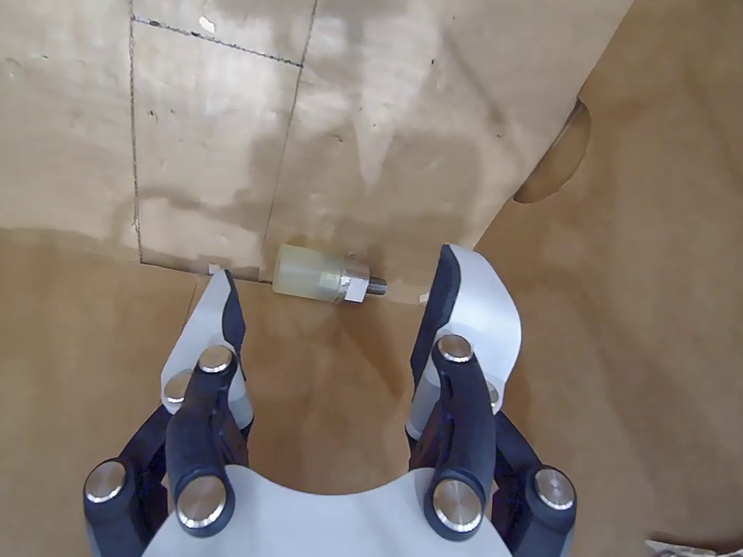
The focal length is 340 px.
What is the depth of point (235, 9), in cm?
11.0
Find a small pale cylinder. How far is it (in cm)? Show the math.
Pixel: (311, 277)
Endpoints: (275, 266), (385, 290)
Size in pixels = sqrt((385 - 275)**2 + (290 - 266)**2) = 113 px
Physical size ~ 6.1 cm
Depth = focal length * physical size / size in pixels = 340 * 6.1 / 113 = 18.4 cm
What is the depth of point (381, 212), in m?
0.164
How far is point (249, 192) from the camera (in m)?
0.153
